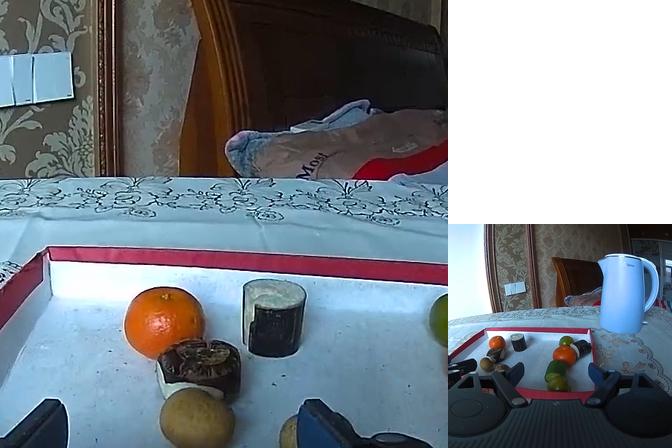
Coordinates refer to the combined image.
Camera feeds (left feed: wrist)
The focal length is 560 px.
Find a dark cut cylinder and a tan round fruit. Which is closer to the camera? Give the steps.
Dark cut cylinder: pixel (273, 318), depth ≈ 29.2 cm
Tan round fruit: pixel (197, 420), depth ≈ 22.4 cm
Comparison: 22.4 < 29.2
Closer: tan round fruit
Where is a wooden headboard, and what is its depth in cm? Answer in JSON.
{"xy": [308, 80], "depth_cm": 145.5}
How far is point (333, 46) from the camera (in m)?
1.56
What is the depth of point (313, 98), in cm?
147.3
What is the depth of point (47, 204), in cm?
55.2
